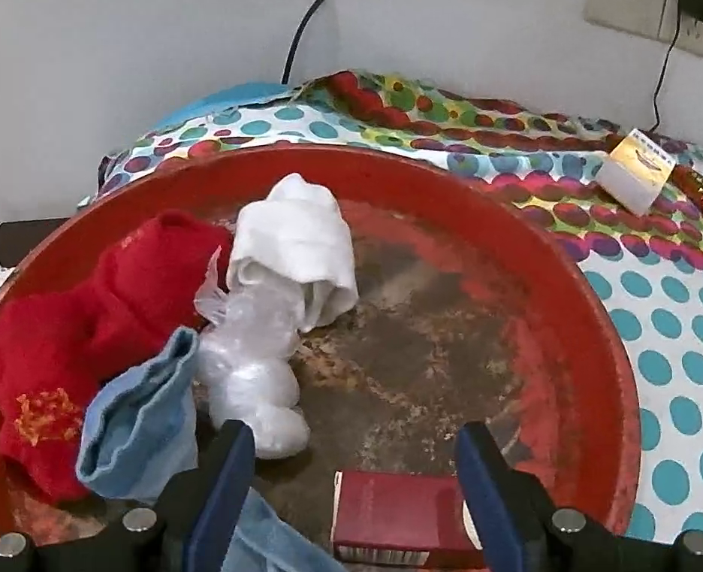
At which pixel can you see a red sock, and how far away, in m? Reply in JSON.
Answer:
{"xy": [99, 328], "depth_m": 0.201}

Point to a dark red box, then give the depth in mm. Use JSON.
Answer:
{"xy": [399, 516], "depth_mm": 142}

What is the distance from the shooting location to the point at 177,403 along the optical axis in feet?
0.49

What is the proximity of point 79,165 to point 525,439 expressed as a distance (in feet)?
1.88

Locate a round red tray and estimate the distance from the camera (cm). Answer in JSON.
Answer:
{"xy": [572, 268], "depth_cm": 21.7}

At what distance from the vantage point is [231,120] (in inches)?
13.98

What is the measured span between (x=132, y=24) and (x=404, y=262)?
376mm

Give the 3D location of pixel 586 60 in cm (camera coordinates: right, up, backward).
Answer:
(23.4, 22.9, -38.2)

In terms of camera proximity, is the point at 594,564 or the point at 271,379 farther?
the point at 271,379

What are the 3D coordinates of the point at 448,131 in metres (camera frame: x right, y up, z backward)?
(0.086, 0.140, -0.395)

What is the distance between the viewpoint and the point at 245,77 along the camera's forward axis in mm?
426

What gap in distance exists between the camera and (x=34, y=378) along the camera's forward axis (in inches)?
6.20

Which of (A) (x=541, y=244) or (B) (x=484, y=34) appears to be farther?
(B) (x=484, y=34)

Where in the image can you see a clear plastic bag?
(253, 358)

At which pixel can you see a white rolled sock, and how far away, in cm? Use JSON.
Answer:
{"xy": [298, 246], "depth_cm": 21.7}

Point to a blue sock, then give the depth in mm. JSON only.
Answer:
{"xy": [144, 434], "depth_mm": 136}

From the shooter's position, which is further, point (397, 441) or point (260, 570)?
point (397, 441)

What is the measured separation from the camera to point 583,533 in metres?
0.07

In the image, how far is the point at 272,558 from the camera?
0.13m

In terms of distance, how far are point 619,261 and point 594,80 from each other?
9.39 inches

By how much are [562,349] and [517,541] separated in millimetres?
171

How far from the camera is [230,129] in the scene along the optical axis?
34.5 cm

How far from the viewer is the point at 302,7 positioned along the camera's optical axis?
374mm
